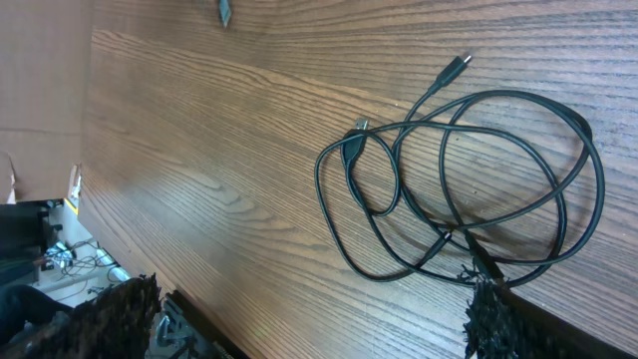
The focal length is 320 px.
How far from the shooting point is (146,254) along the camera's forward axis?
0.575 metres

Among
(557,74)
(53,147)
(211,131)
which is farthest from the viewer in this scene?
(53,147)

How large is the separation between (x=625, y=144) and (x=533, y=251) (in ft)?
0.302

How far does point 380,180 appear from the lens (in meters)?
0.308

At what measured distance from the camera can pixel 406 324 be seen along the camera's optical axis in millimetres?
303

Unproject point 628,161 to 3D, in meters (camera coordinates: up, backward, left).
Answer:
(0.011, -0.208, -0.203)

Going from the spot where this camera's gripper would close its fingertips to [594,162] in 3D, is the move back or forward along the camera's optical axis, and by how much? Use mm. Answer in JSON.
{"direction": "forward", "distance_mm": 111}

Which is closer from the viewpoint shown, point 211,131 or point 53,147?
point 211,131

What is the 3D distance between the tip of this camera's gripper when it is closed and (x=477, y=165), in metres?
0.214

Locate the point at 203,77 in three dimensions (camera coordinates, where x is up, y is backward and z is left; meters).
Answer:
(0.140, -0.449, 0.157)

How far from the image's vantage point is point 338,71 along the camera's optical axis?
32.6cm

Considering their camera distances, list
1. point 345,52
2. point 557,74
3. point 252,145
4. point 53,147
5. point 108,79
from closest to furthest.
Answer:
point 557,74 → point 345,52 → point 252,145 → point 108,79 → point 53,147

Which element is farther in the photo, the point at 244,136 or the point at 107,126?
the point at 107,126

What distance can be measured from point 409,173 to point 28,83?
2.355 ft

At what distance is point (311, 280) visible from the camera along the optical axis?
36.4 cm

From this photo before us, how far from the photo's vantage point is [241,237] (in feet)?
1.396

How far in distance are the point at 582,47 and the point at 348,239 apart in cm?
24.2

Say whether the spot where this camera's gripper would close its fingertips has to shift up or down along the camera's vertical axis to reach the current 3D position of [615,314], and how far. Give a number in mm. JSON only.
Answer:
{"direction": "down", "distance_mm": 58}

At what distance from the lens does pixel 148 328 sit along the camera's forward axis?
0.303ft

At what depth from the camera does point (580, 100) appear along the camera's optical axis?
0.722 feet

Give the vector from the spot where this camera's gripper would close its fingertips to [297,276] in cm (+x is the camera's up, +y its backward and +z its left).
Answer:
(-8.0, -28.1, 2.2)

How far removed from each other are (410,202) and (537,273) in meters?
0.107

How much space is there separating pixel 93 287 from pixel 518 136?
3494mm

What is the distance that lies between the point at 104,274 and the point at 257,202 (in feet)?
9.996

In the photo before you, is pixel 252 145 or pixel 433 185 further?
pixel 252 145

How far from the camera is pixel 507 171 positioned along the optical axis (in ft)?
0.812

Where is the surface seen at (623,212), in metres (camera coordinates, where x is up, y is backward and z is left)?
(-0.023, -0.211, -0.202)
